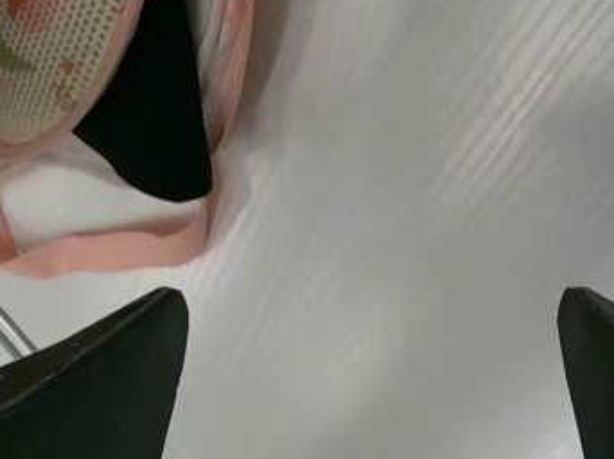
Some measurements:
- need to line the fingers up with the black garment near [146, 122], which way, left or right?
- Left.
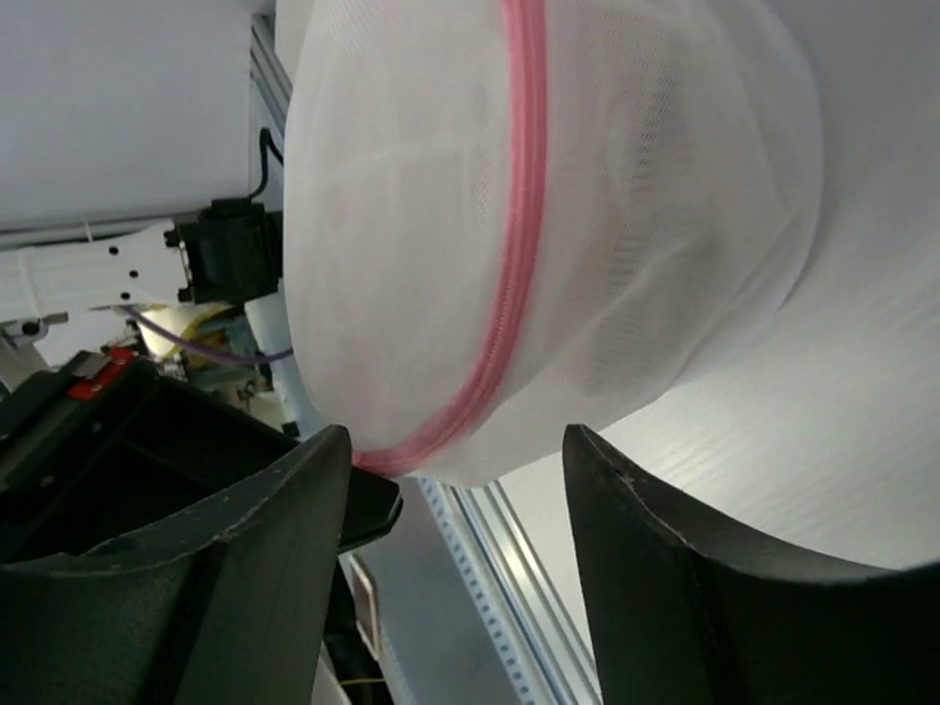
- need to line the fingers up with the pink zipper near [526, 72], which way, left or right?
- Right.
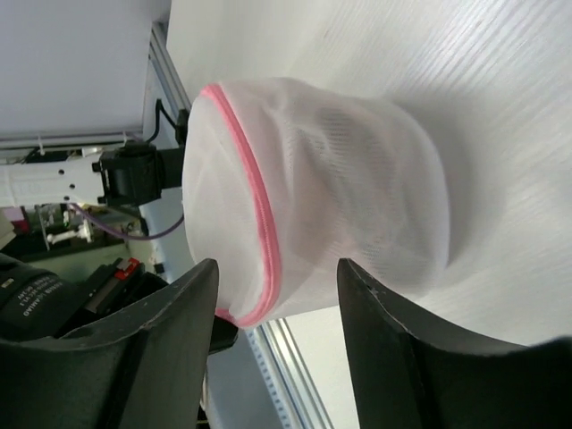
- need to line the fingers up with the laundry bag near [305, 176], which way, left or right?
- Right.
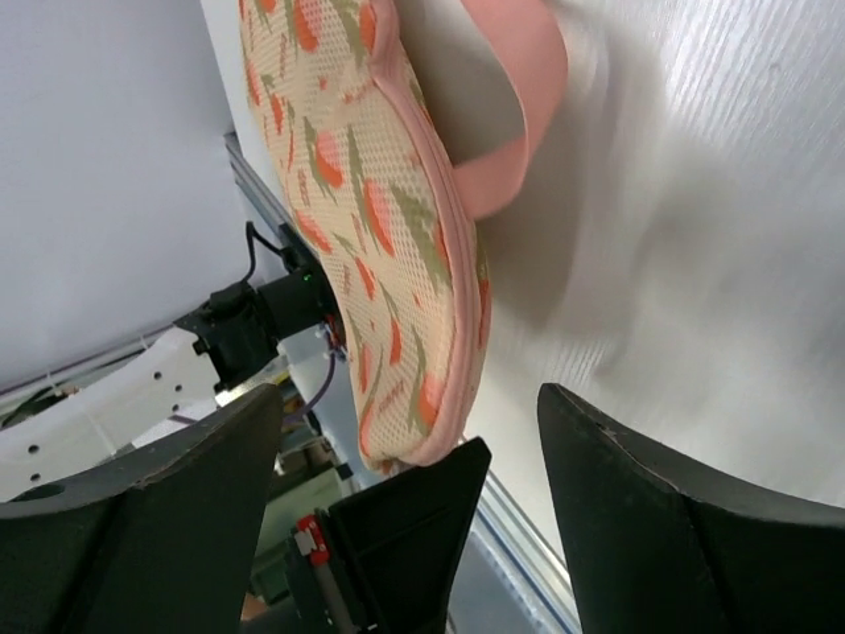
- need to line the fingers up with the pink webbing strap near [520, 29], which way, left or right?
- Right.
